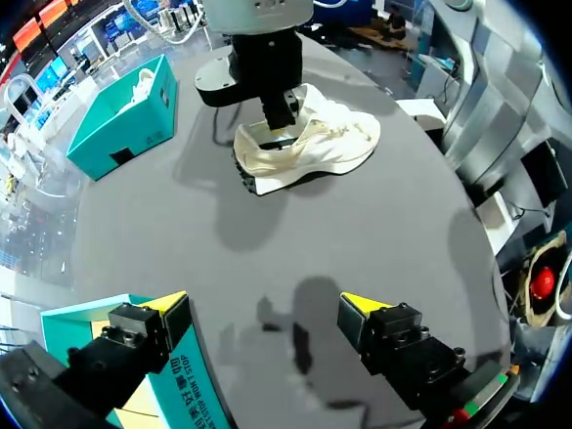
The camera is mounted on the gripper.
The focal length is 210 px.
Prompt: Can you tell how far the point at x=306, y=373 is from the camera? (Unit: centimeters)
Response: around 23.6 cm

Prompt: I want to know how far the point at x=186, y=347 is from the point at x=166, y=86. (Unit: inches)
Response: around 25.7 in

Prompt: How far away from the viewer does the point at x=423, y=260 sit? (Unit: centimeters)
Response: around 29.5 cm

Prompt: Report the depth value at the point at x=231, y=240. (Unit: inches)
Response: around 12.9 in

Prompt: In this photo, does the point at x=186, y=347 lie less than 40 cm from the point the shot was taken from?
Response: yes

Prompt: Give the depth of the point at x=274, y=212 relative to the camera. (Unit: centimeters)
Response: around 34.4 cm

